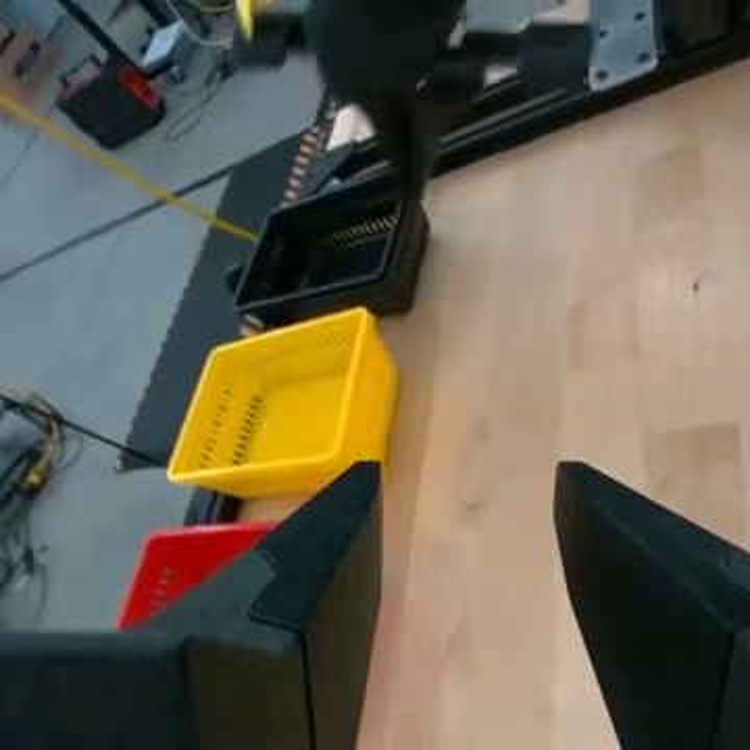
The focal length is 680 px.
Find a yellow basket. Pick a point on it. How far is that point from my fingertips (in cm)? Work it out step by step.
Where the fingertips would meet: pixel (468, 499), depth ≈ 11.0 cm
Yellow basket: pixel (290, 409), depth ≈ 52.1 cm
Ahead = object depth - fingertip depth = 52.1 - 11.0 = 41.1 cm
Right of the fingertips ≈ -9.8 cm
Down from the fingertips ≈ 0.3 cm
Total distance = sqrt(ahead^2 + right^2 + down^2) = sqrt(41.1^2 + (-9.8)^2 + 0.3^2) = 42.3 cm
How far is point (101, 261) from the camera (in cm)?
323.7
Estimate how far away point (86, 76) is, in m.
3.644
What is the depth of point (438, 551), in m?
0.398
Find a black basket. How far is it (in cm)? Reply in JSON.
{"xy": [338, 259], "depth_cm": 60.2}
